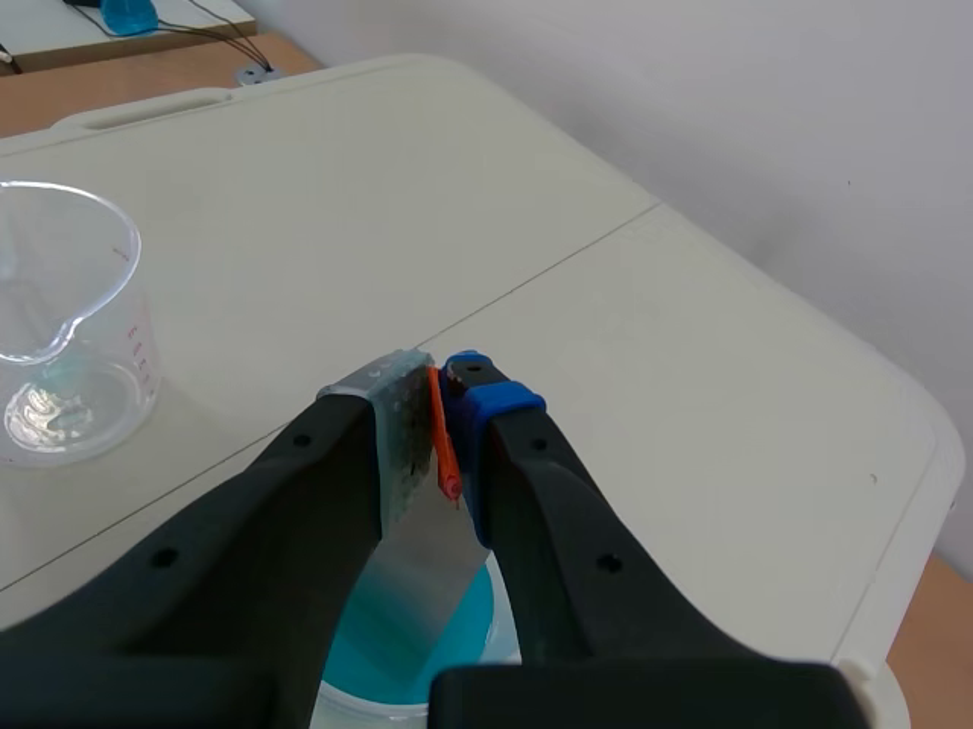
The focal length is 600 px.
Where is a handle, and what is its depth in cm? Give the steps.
Position in the image: (110, 117)
Edge pixels: (57, 128), (231, 92)
Apparent size = √((231 − 57)² + (128 − 92)²) = 178 px
True size ≈ 12.1 cm
Distance = focal length × true size / apparent size = 600 × 12.1 / 178 = 40.8 cm
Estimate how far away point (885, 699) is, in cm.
29.4
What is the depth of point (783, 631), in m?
0.29
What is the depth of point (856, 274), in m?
0.55
